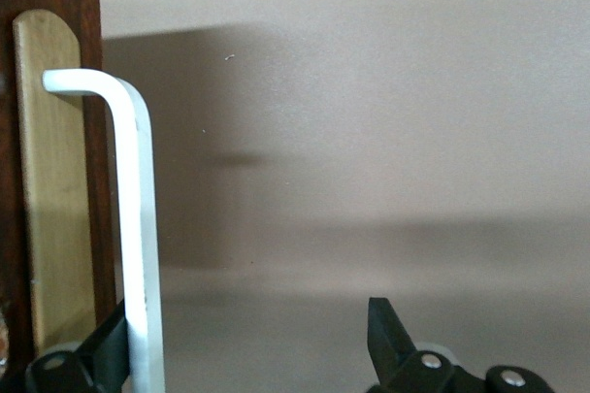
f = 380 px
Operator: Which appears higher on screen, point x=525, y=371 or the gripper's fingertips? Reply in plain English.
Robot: The gripper's fingertips are higher in the image.
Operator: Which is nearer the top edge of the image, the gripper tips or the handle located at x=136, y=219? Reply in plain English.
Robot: The handle located at x=136, y=219 is closer to the top edge than the gripper tips.
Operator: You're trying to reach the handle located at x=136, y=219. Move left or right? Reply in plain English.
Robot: The handle located at x=136, y=219 lies to the gripper's left.
